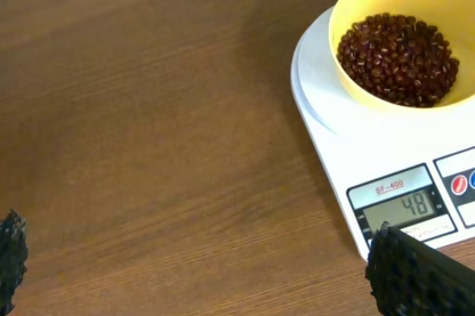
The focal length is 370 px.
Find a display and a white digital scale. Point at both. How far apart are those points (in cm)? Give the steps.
Display: at (404, 209), depth ~ 29.1 cm
White digital scale: at (440, 175), depth ~ 29.3 cm
Offset in the image plane ~ 4.0 cm
Depth offset = 29.3 - 29.1 = 0.2 cm
Total distance = sqrt(offset in the image plane**2 + depth offset**2) = sqrt(4.0**2 + 0.2**2) = 4.0 cm
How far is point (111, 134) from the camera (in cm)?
37.9
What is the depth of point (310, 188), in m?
0.326
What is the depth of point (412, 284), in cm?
8.1
